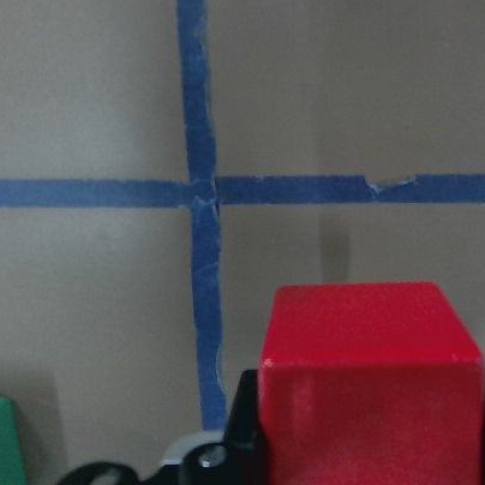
Query: How far is the red block at [372, 377] from the tool's pointing line, up or down, in the wrist camera image? (in cm) No need to be exact. Return JSON. Use signs: + is down.
Result: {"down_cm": -2}
